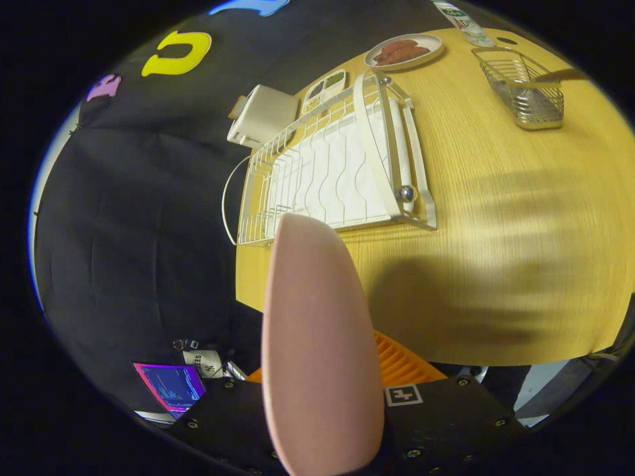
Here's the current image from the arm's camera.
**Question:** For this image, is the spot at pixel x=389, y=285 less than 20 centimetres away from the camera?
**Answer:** no

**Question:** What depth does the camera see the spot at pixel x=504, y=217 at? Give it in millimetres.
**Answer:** roughly 163 millimetres

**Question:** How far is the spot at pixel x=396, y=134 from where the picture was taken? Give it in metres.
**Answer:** roughly 0.272 metres

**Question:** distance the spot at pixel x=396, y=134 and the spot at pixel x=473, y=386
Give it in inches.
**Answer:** roughly 13.3 inches

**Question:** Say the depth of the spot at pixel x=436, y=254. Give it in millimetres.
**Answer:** roughly 222 millimetres

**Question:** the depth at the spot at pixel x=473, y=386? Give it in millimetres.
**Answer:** roughly 49 millimetres

